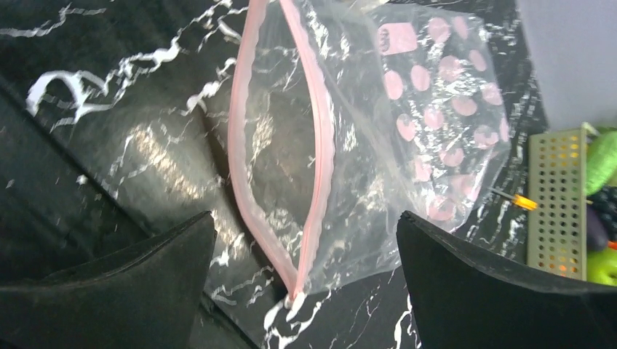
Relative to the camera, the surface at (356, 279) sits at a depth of 30.3 centimetres.
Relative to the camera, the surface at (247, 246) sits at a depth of 23.3 centimetres.
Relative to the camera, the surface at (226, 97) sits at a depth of 22.5 centimetres.
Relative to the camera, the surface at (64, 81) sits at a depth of 16.8 centimetres.
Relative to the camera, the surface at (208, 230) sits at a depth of 14.8 centimetres.
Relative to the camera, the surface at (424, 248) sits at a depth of 11.3 centimetres.
